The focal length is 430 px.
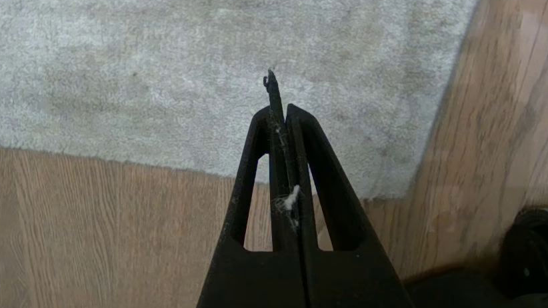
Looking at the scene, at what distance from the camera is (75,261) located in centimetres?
57.7

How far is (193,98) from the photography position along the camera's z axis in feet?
1.55

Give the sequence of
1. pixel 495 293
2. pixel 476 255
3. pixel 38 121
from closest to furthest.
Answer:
pixel 38 121
pixel 495 293
pixel 476 255

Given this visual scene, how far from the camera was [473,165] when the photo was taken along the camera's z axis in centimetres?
52.6

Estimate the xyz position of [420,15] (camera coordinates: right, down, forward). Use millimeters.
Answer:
(145, -138, 439)

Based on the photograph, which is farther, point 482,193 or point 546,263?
point 482,193

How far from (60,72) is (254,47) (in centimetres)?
21.3

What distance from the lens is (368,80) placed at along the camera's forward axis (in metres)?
0.47

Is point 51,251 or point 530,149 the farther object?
point 51,251

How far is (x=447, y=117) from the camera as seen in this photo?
50.0 centimetres

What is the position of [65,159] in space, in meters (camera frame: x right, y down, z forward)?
(-0.251, 0.007, 0.510)

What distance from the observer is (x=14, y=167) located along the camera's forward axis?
0.52m

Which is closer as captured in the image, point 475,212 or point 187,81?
point 187,81

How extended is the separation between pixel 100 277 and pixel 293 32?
417 millimetres

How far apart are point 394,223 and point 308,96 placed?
207 mm

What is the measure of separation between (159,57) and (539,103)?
16.48 inches

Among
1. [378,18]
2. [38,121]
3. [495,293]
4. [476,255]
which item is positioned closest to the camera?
[378,18]

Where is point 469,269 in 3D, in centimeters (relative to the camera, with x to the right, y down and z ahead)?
(25.2, 14.9, 58.4)

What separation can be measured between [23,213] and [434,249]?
53.3cm

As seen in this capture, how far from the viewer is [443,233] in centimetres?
56.7

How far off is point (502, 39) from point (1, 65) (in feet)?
1.76

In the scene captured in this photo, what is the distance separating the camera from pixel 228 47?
0.45 meters

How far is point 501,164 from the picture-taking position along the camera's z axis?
1.728ft
